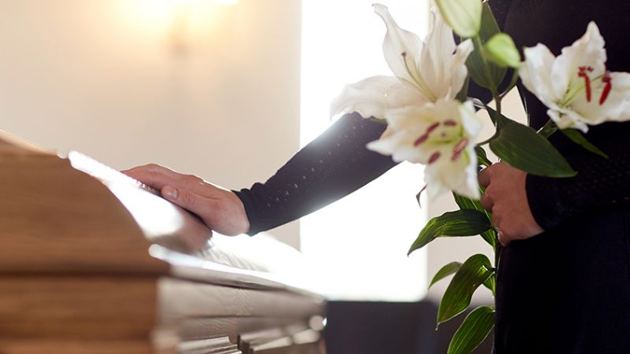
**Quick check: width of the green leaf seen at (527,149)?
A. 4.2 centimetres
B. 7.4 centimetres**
A.

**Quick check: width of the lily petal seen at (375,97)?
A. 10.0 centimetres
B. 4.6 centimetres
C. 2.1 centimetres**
B.

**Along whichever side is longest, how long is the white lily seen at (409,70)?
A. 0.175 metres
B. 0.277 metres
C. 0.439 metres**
A.

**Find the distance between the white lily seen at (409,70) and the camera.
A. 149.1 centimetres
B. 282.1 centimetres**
A.

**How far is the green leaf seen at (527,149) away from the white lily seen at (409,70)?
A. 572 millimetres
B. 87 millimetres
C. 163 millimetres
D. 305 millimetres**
C.

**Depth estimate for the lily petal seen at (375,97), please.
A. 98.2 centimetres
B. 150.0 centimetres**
B.

